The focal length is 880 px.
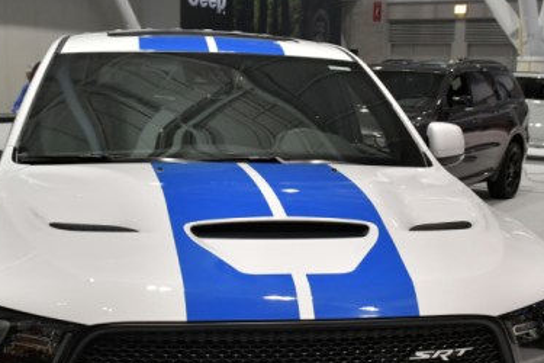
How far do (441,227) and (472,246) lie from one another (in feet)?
0.41

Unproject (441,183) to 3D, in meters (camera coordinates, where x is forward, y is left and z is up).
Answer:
(2.67, -0.51, -0.01)

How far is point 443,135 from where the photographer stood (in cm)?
314

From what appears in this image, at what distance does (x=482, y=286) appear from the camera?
1.95 meters

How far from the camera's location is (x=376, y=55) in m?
30.7

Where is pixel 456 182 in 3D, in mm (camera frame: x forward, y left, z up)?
(2762, -575, -5)

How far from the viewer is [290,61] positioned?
132 inches

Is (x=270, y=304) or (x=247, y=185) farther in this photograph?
(x=247, y=185)

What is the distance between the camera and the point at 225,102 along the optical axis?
3062 mm

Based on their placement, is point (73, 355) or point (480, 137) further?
point (480, 137)

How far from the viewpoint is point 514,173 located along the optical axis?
10.3 m

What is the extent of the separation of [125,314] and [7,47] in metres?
19.7

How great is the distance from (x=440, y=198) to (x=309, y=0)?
2655 cm

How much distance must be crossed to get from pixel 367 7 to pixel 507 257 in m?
29.5

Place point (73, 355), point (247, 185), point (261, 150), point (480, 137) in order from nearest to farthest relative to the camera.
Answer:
1. point (73, 355)
2. point (247, 185)
3. point (261, 150)
4. point (480, 137)

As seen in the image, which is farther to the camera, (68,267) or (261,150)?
(261,150)

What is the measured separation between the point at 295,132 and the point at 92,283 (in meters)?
1.34

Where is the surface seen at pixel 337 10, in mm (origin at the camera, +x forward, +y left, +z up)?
(30359, -2199, 5705)

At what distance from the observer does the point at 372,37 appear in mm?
30821

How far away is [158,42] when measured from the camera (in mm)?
3311

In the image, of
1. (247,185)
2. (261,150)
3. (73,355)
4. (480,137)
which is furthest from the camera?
(480,137)

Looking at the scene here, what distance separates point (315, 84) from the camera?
3271mm

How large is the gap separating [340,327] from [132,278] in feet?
1.45
